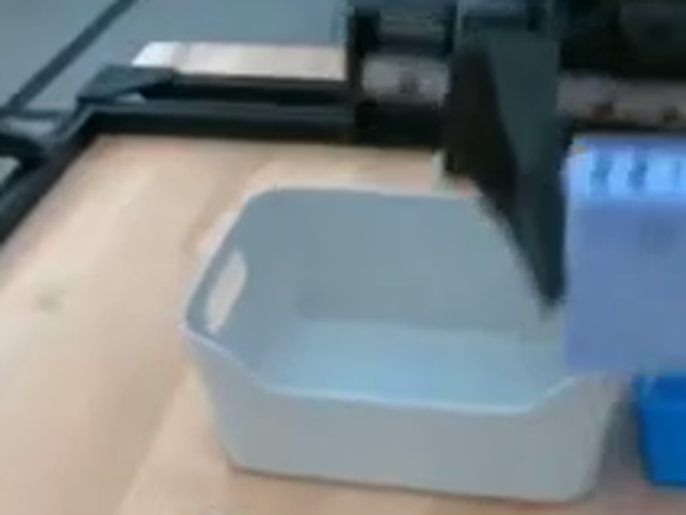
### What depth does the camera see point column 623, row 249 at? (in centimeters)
It's about 26.2 cm away.

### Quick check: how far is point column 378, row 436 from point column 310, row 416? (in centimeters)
About 3.1 cm.

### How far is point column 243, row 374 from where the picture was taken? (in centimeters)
That's 44.7 cm.

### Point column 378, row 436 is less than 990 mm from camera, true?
yep

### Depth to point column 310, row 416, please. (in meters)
0.450 m from the camera.

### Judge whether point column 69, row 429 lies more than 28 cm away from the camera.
yep

